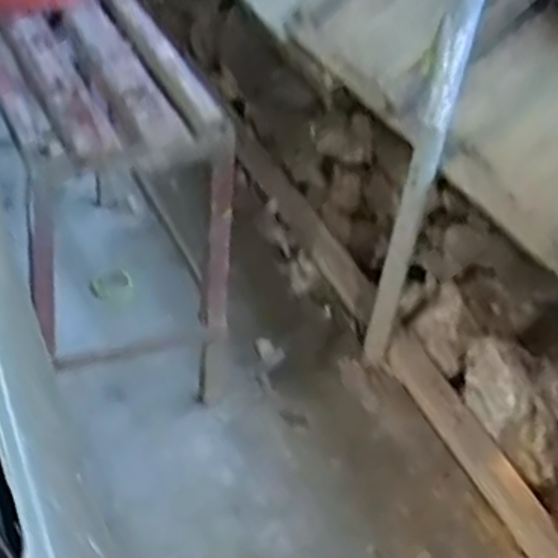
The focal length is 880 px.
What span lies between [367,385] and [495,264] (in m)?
0.378

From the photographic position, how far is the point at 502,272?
1780 mm

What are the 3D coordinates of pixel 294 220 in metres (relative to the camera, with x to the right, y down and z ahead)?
(0.035, -0.139, 2.356)

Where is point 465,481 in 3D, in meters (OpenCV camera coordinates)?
(0.370, 0.407, 1.757)

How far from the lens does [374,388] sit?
196.0 centimetres

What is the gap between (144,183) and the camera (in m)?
2.096

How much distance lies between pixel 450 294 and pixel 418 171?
332 millimetres

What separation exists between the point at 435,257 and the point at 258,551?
2.431ft

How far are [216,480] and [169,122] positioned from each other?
0.712 meters

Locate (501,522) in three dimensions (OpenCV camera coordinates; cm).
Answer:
(42.6, 47.0, 168.6)

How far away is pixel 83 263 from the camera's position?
2230mm

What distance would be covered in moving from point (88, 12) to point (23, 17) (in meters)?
0.120

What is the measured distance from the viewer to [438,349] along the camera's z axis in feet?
6.259

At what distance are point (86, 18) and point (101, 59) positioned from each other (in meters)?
0.137

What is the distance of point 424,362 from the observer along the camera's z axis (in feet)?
6.276

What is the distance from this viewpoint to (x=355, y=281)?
2.169 metres

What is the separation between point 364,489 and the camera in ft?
5.845

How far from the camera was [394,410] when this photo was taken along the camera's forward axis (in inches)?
75.47
